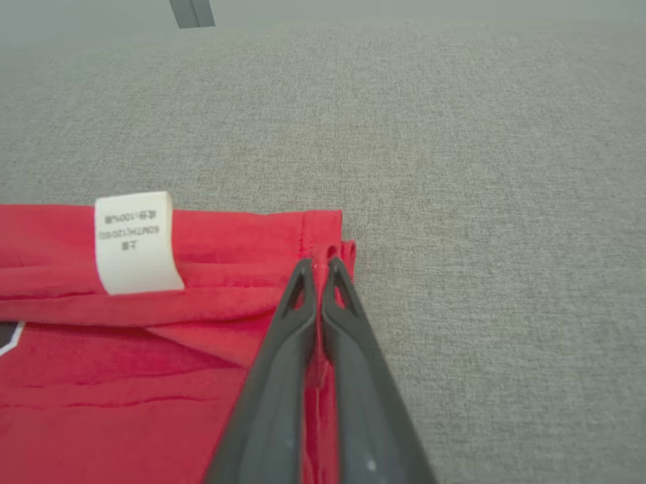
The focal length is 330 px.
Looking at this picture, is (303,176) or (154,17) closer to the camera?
(303,176)

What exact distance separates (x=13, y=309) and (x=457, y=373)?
0.590 feet

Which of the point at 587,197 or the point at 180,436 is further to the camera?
the point at 587,197

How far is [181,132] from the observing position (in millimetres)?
202

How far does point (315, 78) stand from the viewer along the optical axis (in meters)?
0.234

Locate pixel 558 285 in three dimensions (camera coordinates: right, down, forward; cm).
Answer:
(10.0, 1.9, 14.5)

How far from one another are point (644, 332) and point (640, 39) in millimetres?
291

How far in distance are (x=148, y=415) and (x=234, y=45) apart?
0.280 metres

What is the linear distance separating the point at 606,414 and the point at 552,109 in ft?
0.578

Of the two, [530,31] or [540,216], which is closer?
[540,216]

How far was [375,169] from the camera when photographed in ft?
0.595

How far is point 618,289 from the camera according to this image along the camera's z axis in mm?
144

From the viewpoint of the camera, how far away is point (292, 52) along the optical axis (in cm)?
26.1

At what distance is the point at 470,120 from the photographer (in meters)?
0.204

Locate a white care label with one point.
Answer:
(134, 244)

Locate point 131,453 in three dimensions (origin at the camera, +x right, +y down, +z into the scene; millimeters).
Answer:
(-66, 73, 109)

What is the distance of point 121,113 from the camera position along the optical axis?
0.217 m

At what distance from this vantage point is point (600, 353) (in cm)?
13.0
